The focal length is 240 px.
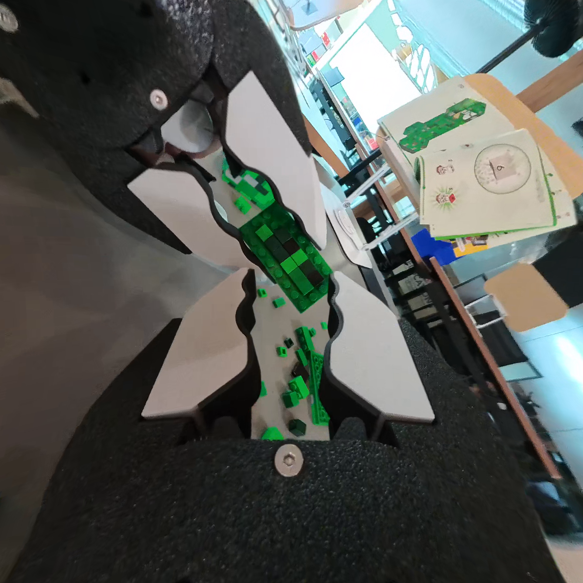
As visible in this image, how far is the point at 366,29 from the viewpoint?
485.6cm

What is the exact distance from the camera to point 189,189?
4.48 inches

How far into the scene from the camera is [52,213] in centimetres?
12.6

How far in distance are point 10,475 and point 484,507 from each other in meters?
0.137

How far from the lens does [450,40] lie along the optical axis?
3755 mm

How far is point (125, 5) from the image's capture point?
0.078 m

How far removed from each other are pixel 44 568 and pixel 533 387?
401.5 centimetres

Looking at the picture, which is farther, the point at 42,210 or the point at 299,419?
the point at 299,419

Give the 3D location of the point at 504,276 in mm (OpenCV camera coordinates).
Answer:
(1194, -86, 1369)

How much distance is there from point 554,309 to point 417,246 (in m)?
0.795

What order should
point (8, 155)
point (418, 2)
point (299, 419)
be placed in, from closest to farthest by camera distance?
point (8, 155) < point (299, 419) < point (418, 2)

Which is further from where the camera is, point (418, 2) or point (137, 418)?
point (418, 2)

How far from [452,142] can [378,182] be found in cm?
157.2

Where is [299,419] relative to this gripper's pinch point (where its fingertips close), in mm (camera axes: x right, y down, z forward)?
(6, 107, 41)

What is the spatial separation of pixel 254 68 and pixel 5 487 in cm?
17.2

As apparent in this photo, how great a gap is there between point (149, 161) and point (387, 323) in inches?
4.92

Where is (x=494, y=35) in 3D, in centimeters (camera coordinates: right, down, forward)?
(279.7, -353.9, 337.5)

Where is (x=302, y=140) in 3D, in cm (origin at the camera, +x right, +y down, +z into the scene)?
(0.5, -7.0, 11.4)

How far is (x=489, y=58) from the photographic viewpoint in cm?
336.4

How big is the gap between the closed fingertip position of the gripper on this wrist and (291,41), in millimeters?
1111

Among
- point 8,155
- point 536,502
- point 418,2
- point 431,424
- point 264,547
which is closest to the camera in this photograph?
point 264,547

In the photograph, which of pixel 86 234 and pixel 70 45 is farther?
pixel 86 234

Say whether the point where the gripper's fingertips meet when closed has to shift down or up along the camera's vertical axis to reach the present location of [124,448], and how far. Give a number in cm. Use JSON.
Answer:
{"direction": "down", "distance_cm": 4.5}

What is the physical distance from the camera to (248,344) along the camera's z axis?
8.1 centimetres

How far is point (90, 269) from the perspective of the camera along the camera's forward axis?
0.421ft

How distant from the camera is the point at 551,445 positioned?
103.05 inches

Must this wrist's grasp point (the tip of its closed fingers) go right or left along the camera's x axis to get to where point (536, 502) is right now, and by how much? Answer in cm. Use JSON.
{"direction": "right", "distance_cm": 269.8}
